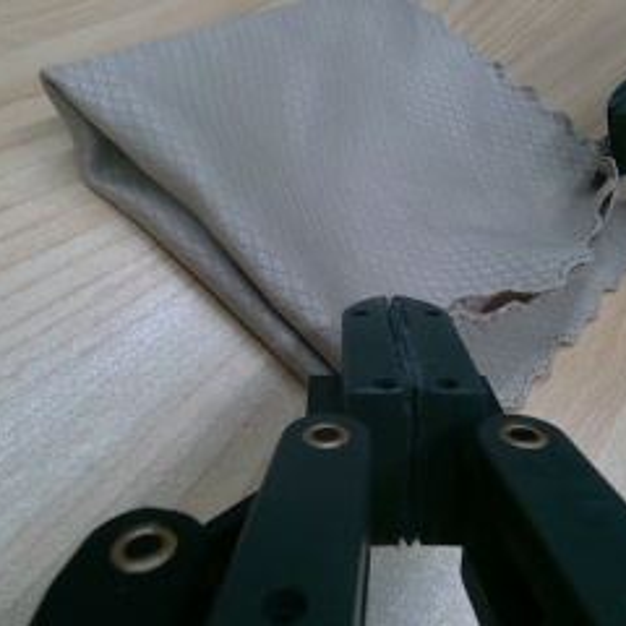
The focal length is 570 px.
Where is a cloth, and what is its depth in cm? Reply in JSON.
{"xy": [327, 155], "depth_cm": 14.4}
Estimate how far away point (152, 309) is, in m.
0.119
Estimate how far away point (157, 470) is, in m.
0.102
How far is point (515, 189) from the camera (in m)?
0.169
